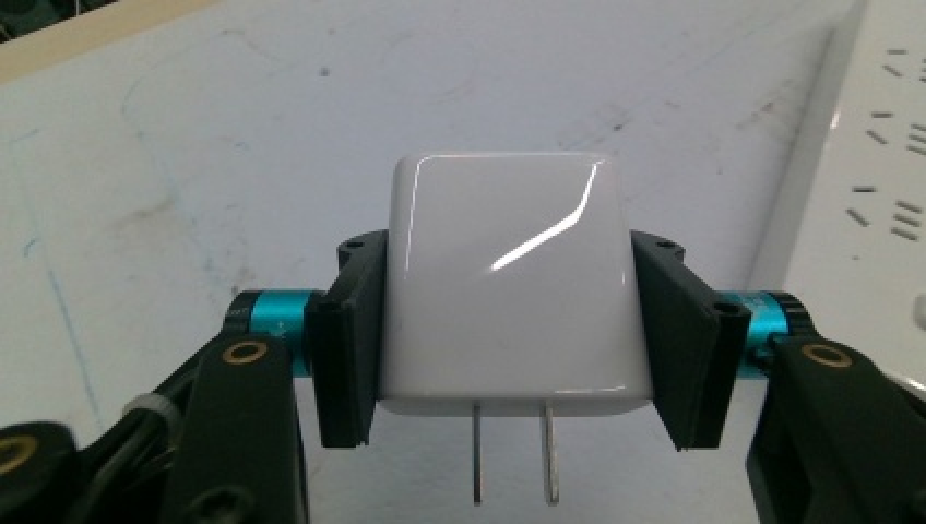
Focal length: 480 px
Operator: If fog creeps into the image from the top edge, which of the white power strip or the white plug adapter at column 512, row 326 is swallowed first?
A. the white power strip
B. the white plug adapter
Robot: A
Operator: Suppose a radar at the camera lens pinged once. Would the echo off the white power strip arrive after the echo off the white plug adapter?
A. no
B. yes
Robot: B
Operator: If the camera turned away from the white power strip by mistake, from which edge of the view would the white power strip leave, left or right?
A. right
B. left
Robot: A
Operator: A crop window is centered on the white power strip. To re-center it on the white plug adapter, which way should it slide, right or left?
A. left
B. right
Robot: A
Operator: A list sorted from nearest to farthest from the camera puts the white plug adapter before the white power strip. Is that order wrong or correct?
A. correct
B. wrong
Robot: A
